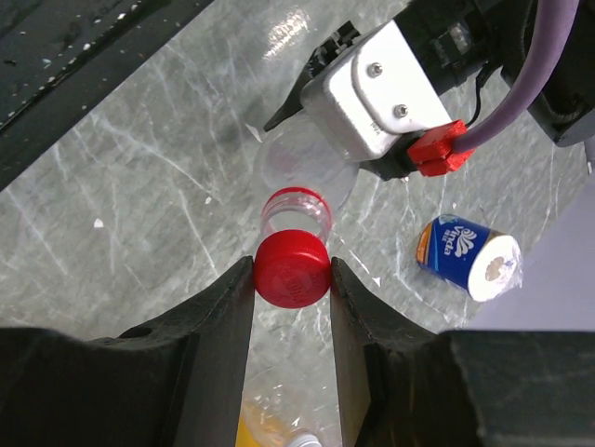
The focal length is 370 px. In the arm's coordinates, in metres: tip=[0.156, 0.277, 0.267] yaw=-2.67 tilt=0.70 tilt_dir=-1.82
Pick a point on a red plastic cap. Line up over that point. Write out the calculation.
Red plastic cap: pixel (292, 263)
Where the gripper would land: (291, 266)
Error right in the image ≈ -0.005 m
Error up in the image ≈ 0.008 m
Image right, in the arm's axes = (cos(yaw), sin(yaw)) = (cos(-2.67), sin(-2.67)) = (-0.891, -0.454)
Image up, in the arm's axes = (-sin(yaw), cos(yaw)) = (0.454, -0.891)
Move = error right · image right + error up · image up = -0.005 · (-0.891, -0.454) + 0.008 · (0.454, -0.891) = (0.008, -0.005) m
Goal = tip + move = (0.156, 0.277) + (0.008, -0.005) = (0.164, 0.272) m
Length of the move = √(0.008² + (-0.005)²) = 0.009 m
Lined up before the move (within 0.02 m)? 0.009 < 0.02, so yes
